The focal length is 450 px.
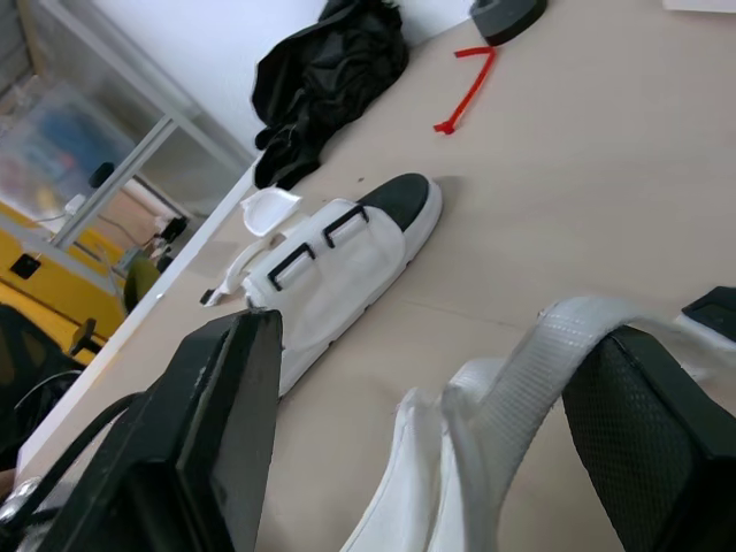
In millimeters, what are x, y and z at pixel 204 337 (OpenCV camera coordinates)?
(-28, 10, 75)

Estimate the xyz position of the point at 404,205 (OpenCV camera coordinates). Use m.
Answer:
(0.025, -0.054, 0.339)

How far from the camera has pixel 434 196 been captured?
0.33 meters

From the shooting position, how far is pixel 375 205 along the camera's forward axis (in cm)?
37.0

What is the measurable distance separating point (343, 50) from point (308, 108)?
9.3 centimetres

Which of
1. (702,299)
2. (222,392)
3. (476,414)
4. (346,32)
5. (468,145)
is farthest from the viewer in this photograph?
(346,32)

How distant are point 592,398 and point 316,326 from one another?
23.9cm

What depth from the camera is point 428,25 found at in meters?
0.67

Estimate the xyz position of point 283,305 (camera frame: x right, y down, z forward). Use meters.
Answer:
(-0.055, 0.018, 0.286)

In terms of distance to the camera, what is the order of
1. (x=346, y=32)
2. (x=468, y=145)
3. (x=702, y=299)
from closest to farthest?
(x=702, y=299)
(x=468, y=145)
(x=346, y=32)

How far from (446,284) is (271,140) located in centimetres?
48.1

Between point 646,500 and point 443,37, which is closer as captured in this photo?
point 646,500

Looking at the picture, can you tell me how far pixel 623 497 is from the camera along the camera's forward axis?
71 millimetres

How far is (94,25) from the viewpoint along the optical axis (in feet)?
4.04

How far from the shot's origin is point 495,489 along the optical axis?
3.18 inches

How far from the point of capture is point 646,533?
0.07 m

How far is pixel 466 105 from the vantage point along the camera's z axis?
0.44m

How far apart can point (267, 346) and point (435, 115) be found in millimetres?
447

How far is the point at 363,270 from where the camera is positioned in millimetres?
309

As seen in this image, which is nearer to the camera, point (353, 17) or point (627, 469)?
point (627, 469)

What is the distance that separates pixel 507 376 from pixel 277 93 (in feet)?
2.23

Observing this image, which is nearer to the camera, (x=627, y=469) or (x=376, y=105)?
(x=627, y=469)

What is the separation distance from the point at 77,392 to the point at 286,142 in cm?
53.8
